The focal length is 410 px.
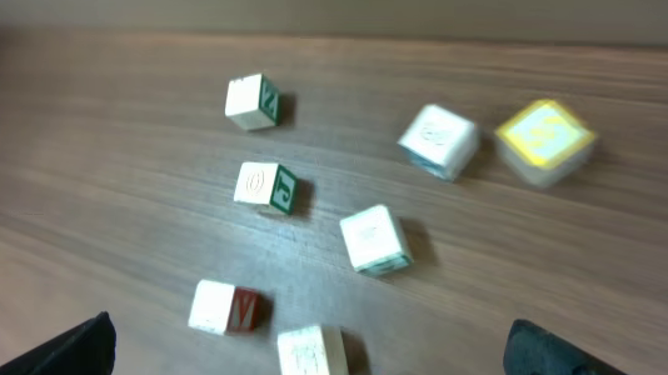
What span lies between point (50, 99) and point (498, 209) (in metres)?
0.516

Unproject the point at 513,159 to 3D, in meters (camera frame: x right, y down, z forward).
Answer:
(0.102, -0.016, 0.238)

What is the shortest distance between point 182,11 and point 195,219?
204 millimetres

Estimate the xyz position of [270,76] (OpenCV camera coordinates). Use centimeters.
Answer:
(-5.5, -9.5, 34.6)

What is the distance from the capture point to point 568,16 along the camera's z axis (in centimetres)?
23.9

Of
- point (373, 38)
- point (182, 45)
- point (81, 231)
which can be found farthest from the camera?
point (182, 45)

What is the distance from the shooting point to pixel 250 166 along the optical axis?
28.4cm

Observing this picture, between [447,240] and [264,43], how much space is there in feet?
0.778

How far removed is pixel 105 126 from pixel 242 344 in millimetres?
284

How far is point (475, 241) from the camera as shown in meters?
0.242

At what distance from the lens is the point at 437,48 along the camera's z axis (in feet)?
0.964

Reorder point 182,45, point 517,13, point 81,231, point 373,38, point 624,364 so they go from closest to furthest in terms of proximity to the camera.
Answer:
point 624,364, point 517,13, point 373,38, point 81,231, point 182,45

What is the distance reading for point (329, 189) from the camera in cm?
29.0

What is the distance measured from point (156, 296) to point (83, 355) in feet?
0.853

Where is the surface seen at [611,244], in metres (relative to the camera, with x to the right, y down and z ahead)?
(0.143, 0.030, 0.217)

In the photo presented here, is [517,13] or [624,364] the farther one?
[517,13]

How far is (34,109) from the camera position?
48.3 centimetres

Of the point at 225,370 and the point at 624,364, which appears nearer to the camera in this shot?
the point at 624,364

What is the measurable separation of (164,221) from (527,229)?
0.275 metres

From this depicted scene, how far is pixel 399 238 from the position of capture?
236 mm

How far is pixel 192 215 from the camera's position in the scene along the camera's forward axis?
330mm

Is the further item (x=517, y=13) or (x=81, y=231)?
(x=81, y=231)

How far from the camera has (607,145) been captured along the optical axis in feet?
0.764
